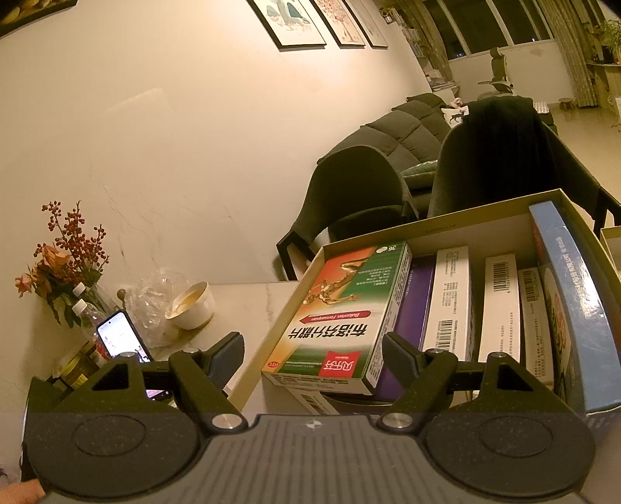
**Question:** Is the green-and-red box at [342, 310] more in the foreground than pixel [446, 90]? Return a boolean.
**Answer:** True

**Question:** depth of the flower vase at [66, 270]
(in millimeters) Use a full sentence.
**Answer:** The distance from the camera to the flower vase at [66, 270] is 451 mm.

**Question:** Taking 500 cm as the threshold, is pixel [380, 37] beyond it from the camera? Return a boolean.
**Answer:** False

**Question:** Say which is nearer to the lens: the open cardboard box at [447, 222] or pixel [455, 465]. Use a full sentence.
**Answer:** Measured from the camera, the closer of the open cardboard box at [447, 222] and pixel [455, 465] is pixel [455, 465].

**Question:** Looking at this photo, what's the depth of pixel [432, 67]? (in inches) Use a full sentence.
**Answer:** The range from the camera to pixel [432, 67] is 123.1 in.

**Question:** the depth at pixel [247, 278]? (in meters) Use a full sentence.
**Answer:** The camera is separated from pixel [247, 278] by 0.997 m.

